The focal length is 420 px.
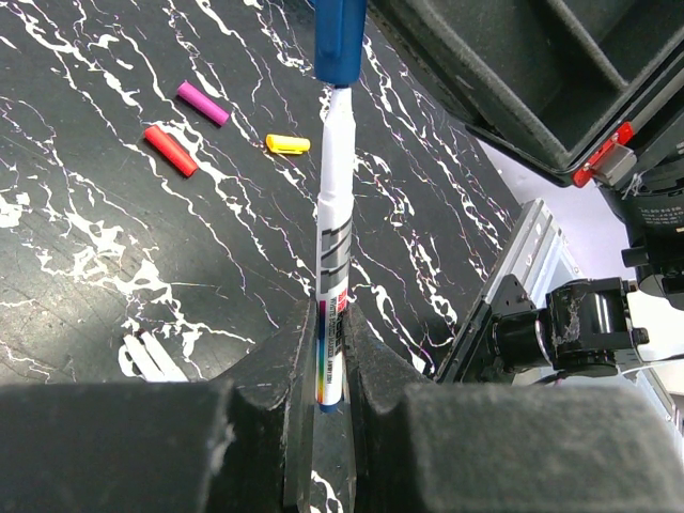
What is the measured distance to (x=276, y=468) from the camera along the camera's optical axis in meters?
0.060

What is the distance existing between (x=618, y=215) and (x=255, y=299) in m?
0.236

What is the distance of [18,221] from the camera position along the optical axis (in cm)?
24.0

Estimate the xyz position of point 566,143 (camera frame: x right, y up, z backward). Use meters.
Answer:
(0.062, 0.031, -0.111)

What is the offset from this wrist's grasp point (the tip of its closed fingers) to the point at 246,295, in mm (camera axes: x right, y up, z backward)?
(-64, -8, -166)

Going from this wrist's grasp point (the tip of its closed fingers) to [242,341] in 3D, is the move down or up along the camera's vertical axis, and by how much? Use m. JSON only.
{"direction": "down", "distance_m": 0.040}

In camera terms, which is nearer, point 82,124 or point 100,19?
point 82,124

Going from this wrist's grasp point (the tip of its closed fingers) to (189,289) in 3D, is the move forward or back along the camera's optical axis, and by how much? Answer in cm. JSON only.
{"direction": "forward", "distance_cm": 14.1}

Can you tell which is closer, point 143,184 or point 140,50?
point 143,184

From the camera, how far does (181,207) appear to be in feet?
0.995

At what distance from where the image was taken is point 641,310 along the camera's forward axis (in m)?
0.357

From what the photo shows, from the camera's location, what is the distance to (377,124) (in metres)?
0.474

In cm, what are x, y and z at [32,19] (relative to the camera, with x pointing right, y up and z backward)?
(-20.2, 16.0, -27.8)

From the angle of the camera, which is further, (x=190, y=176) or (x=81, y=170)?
(x=190, y=176)

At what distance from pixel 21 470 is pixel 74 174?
0.935 feet

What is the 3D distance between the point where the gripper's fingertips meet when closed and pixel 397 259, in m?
0.287

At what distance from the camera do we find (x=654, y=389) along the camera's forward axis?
0.745 meters

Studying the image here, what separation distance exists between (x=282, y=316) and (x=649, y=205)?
241 mm

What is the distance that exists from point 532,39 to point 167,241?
25.4 centimetres

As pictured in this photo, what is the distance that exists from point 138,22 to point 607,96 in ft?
1.132

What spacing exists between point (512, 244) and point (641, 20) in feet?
1.653

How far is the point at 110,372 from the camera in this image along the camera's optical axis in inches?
9.71

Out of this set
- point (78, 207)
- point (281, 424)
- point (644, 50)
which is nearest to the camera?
point (281, 424)

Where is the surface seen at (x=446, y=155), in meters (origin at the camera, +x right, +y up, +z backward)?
(0.145, 0.134, -0.544)

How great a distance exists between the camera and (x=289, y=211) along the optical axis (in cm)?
36.2

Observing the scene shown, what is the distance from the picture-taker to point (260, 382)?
80 millimetres

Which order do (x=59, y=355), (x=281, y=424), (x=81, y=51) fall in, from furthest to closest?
(x=81, y=51)
(x=59, y=355)
(x=281, y=424)
